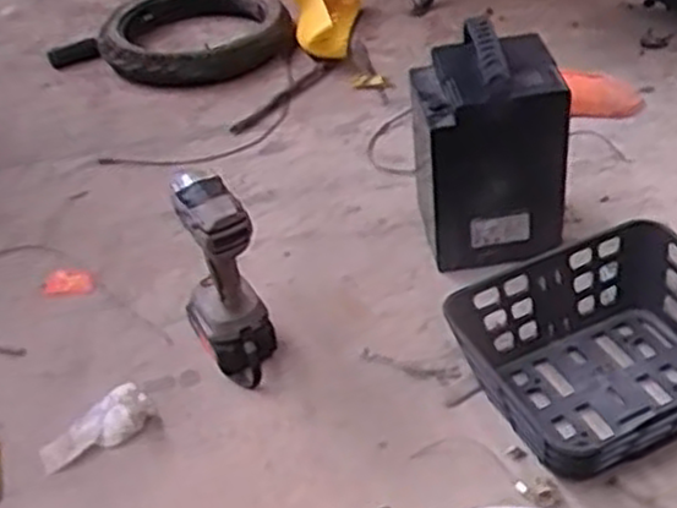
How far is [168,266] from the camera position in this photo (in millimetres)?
1276

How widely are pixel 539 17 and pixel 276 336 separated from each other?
1.065m

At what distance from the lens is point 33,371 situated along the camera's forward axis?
116.3 centimetres

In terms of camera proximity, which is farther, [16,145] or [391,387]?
[16,145]

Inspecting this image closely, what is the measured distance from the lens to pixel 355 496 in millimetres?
1008

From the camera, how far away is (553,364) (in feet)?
3.719

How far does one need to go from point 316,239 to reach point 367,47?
58.8 cm

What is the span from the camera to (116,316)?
1234 mm

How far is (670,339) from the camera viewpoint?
1140 mm

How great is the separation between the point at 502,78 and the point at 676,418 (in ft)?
1.499

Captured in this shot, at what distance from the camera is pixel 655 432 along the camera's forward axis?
0.927 m

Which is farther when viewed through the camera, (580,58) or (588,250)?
(580,58)

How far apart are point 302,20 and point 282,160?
1.157 feet

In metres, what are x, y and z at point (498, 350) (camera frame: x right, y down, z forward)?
(0.200, 0.121, 1.134)

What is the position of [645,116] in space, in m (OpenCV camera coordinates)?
(0.546, -0.244, 1.586)

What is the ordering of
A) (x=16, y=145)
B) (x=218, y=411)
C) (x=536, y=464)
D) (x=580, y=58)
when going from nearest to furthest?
1. (x=536, y=464)
2. (x=218, y=411)
3. (x=16, y=145)
4. (x=580, y=58)

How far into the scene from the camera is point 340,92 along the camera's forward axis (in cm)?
162.7

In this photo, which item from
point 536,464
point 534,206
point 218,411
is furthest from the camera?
point 534,206

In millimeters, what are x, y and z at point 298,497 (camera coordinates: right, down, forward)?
(-43, 266, 1015)

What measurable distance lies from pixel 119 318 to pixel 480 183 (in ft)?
1.663

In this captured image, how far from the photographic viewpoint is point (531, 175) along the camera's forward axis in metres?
1.195

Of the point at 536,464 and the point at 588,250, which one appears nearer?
the point at 536,464

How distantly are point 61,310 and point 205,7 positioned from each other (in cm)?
76.7
